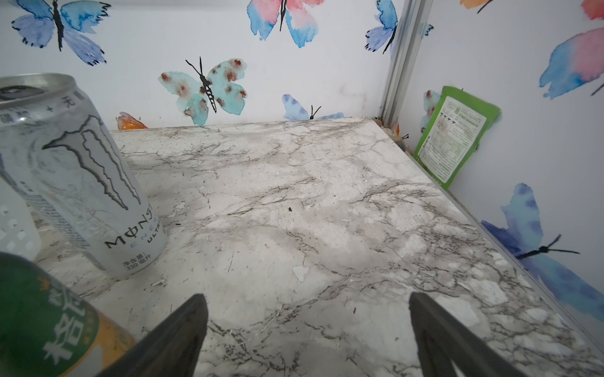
Compared with the fingertips, the silver can at (64, 165) sits off to the side by 14.4 cm to the left.
Relative to the camera, the silver can at (64, 165) sits at a depth of 12.5 cm.
